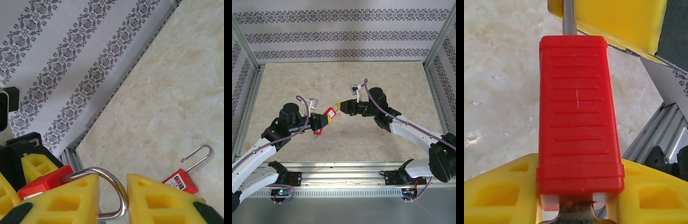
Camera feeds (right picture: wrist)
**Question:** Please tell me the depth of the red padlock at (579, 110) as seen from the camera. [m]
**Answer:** approximately 0.071m

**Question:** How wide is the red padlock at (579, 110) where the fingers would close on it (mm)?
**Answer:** approximately 19mm

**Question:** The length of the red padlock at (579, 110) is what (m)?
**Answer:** approximately 0.044m

